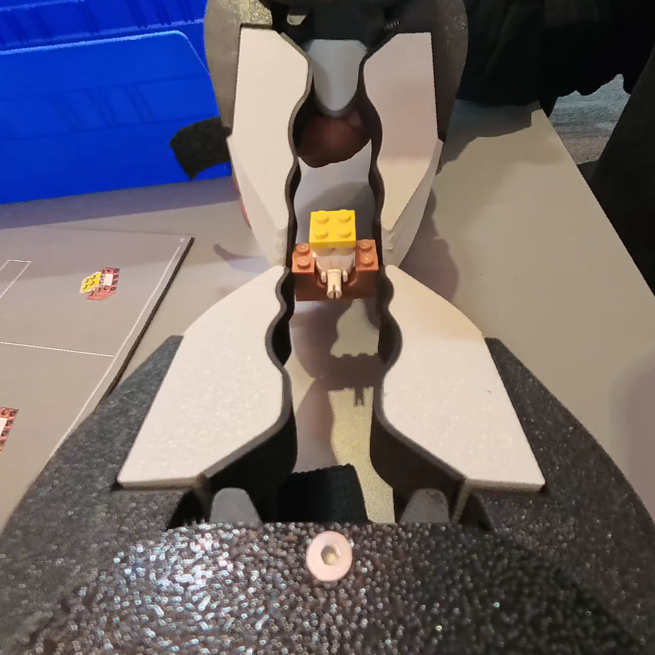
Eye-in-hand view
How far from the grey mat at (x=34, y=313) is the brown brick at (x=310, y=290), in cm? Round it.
Approximately 19cm.
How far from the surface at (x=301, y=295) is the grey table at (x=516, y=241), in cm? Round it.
Approximately 16cm.
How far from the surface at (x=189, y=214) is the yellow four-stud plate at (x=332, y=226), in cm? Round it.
Approximately 18cm.
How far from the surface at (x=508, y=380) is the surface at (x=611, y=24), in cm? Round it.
Approximately 35cm.
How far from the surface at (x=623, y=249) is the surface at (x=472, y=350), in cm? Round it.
Approximately 20cm.
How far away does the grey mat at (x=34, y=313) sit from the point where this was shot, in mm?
Somewhere near 227mm.
